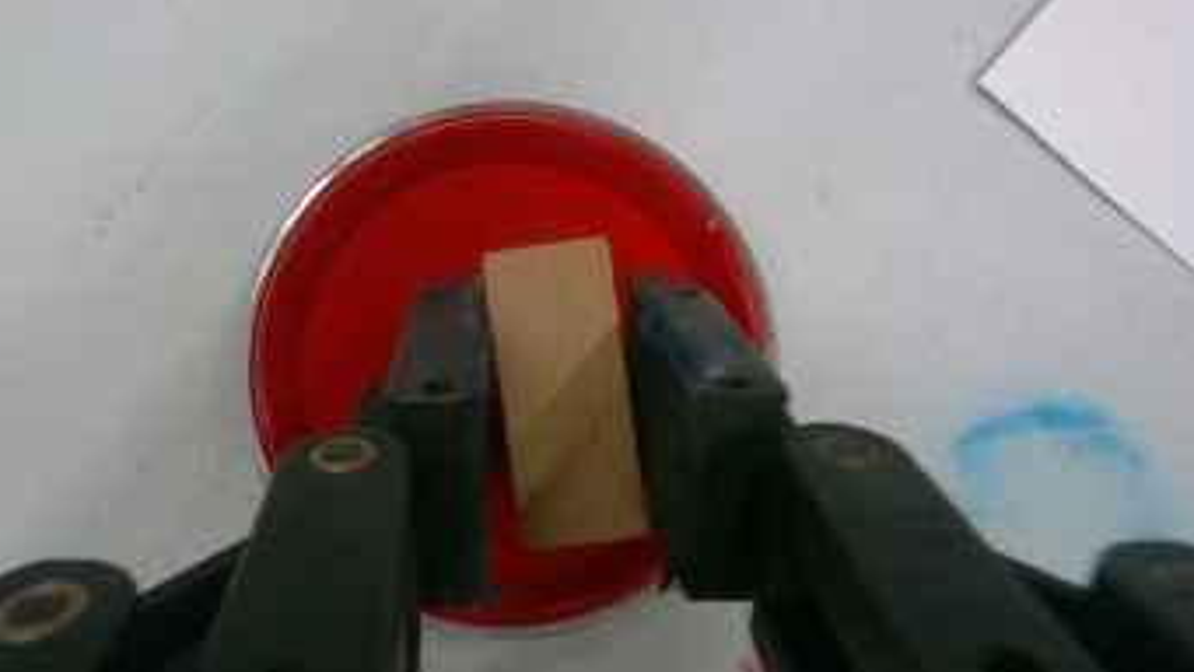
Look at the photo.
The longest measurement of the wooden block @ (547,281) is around 3.6cm.
